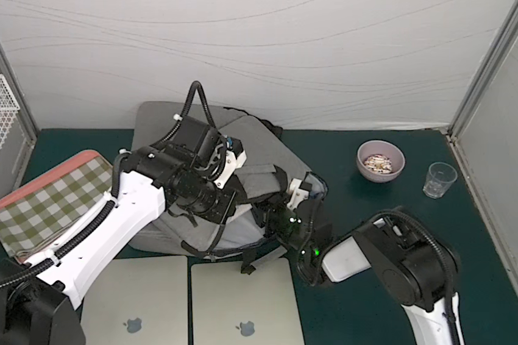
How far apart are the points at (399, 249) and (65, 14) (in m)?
0.846
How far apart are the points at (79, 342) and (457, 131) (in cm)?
115.1
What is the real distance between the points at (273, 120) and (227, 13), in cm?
34.8
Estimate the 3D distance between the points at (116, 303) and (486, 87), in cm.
102.8
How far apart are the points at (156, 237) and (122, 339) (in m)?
0.209
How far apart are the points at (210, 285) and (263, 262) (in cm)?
12.1
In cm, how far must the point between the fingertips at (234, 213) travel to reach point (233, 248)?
11.8
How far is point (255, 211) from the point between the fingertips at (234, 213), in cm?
13.1
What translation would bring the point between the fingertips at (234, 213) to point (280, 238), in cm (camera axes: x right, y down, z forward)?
9.6, 5.9, 8.0
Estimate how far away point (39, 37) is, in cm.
103.0
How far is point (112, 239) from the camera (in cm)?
51.4
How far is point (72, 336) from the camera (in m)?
0.471
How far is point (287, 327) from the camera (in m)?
0.883
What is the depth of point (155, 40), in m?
1.054
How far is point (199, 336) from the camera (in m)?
0.868
